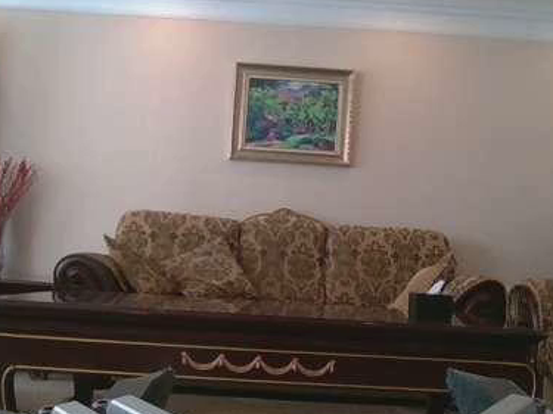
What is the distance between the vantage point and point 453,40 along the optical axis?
397.6 centimetres

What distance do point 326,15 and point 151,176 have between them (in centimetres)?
160.4

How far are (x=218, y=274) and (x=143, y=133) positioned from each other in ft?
3.998

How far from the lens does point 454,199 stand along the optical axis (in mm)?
3849

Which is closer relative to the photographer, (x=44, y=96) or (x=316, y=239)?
(x=316, y=239)

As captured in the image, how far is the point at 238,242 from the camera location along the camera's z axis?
11.599 feet

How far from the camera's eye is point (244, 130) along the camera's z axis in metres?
3.899

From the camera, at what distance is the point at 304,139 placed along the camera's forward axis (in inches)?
153.26

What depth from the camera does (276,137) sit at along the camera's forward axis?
3.894m

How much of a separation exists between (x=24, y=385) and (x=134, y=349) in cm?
115.4

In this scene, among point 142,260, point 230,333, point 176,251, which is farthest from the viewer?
point 176,251

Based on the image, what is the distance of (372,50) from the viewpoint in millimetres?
3966

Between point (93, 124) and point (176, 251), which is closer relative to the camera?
point (176, 251)

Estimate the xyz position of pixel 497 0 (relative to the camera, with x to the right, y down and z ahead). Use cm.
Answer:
(148.4, -137.9, 392.9)

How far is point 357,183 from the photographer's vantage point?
3864 millimetres

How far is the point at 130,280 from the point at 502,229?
2426mm

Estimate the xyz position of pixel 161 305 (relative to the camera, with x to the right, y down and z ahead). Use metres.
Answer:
(-0.357, 0.310, 1.788)

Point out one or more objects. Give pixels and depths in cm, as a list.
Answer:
- table [247,333]: 169.1 cm
